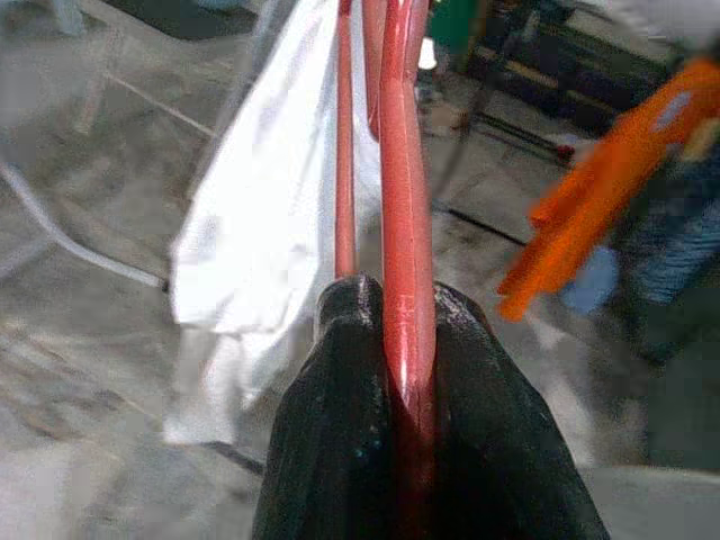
The spot at (97,448) nearer to the lens than the spot at (417,513)?
1) No
2) Yes
Answer: 1
Let me know whether the spot at (539,352) is farther from the camera than 200 centimetres.
1) Yes
2) No
Answer: 2
How far from the camera would you say the spot at (104,311) is?
1) 92 centimetres
2) 147 centimetres
Answer: 1
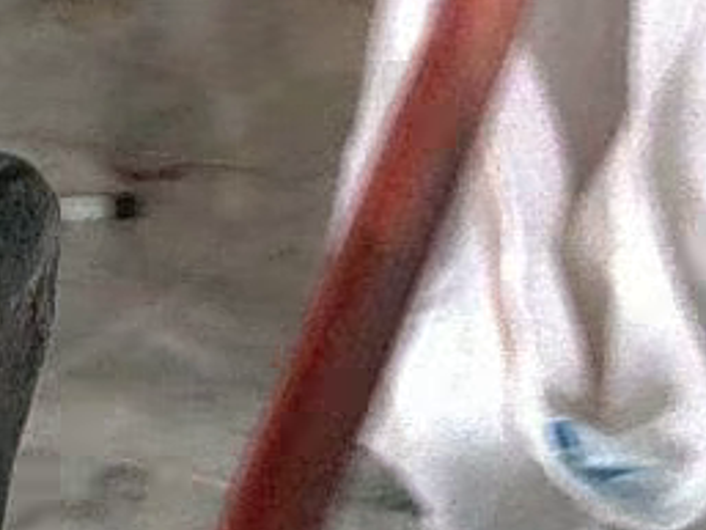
Let me know whether the spot at (130,270) is farther from the camera than 200 centimetres.
1) No
2) Yes
Answer: 1
How far from the camera would you say the spot at (152,188) is?
1) 106 centimetres
2) 58 centimetres
3) 194 centimetres
4) 32 centimetres
Answer: 1
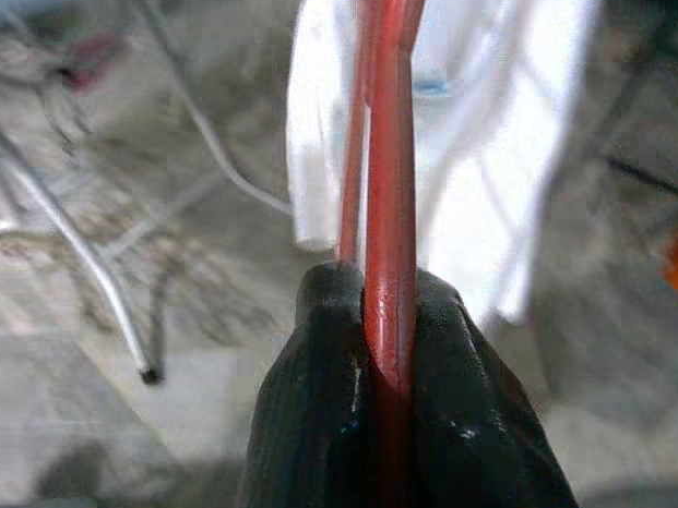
Let me know whether the spot at (119,452) is farther from the camera than 200 centimetres.
1) Yes
2) No
Answer: 2
How far from the camera would you say the spot at (88,382) is?
1) 144 centimetres
2) 26 centimetres
3) 81 centimetres
4) 46 centimetres
Answer: 3
